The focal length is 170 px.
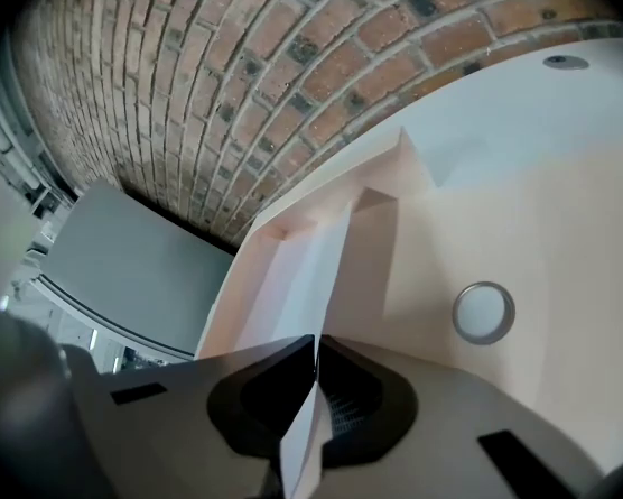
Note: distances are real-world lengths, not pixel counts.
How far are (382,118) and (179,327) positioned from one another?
2.966ft

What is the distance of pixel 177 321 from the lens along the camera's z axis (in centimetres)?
56.0

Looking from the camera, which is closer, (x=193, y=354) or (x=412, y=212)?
(x=412, y=212)

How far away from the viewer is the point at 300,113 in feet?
0.86

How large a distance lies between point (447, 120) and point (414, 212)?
0.13 meters

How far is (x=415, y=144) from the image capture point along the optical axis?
0.15m

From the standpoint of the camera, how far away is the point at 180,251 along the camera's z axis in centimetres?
64.7

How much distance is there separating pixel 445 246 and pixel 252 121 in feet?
1.25

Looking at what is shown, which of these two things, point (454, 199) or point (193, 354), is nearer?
point (454, 199)

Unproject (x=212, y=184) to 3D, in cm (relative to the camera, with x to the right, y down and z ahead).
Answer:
(-31.1, -20.5, 48.1)

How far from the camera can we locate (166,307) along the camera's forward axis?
0.55m

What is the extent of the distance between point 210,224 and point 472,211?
86.0cm

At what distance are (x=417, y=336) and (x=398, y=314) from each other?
0.056 ft

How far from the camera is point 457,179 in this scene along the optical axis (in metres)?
0.09

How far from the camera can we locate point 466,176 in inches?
3.51

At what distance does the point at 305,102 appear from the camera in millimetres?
242

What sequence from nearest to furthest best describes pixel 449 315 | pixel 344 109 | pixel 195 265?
pixel 449 315, pixel 344 109, pixel 195 265

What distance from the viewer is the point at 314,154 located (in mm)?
328

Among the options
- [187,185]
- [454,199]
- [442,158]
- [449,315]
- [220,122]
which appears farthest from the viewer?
[187,185]

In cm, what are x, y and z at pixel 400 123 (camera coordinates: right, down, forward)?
(12.1, -17.7, 19.0)

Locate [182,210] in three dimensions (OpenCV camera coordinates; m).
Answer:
(-0.585, -0.182, 0.665)

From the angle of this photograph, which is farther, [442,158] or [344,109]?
[344,109]

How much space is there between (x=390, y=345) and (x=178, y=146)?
23.69 inches
